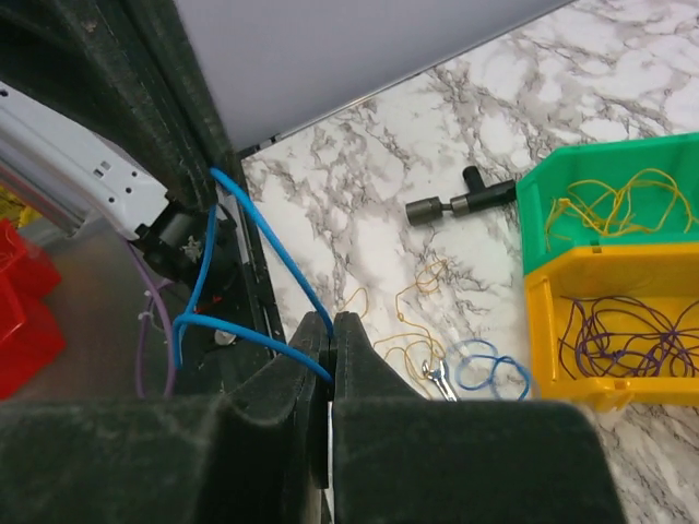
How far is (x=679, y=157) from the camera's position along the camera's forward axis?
401 mm

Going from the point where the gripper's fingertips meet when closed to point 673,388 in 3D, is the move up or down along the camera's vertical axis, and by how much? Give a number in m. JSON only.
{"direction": "down", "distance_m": 0.066}

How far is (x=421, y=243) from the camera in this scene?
0.511m

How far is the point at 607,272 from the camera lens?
371 millimetres

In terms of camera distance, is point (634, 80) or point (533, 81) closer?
point (634, 80)

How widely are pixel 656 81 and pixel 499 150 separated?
21.4cm

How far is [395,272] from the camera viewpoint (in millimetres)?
500

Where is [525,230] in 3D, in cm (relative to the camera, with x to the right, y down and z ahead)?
(17.8, -3.4, 43.9)

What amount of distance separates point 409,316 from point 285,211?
250mm

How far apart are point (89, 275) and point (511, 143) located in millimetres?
648

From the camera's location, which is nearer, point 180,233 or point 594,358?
point 594,358

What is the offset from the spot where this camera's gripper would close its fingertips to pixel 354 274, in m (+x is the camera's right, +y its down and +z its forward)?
(0.008, -0.007, 0.368)

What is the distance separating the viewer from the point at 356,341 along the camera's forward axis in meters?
0.109

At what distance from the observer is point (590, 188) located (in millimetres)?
441

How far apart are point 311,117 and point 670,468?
67.6 cm

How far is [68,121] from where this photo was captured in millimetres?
385

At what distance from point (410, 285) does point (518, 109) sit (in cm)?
30.1

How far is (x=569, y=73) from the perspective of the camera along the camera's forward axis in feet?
1.938

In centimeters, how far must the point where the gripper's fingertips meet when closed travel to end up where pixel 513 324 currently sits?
32.7

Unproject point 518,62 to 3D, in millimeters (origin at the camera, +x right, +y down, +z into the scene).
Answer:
(247, -300, 633)

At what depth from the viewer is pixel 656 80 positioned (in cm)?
53.9

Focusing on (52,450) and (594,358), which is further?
(594,358)

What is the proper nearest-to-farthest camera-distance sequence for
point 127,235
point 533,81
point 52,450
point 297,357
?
point 52,450
point 297,357
point 127,235
point 533,81

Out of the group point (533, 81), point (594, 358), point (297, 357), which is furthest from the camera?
point (533, 81)

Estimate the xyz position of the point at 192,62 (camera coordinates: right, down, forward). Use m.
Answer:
(-0.034, -0.043, 0.090)

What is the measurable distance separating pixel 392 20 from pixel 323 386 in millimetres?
718

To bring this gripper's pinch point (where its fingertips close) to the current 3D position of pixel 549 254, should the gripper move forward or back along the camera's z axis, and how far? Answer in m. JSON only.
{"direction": "forward", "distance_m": 0.243}
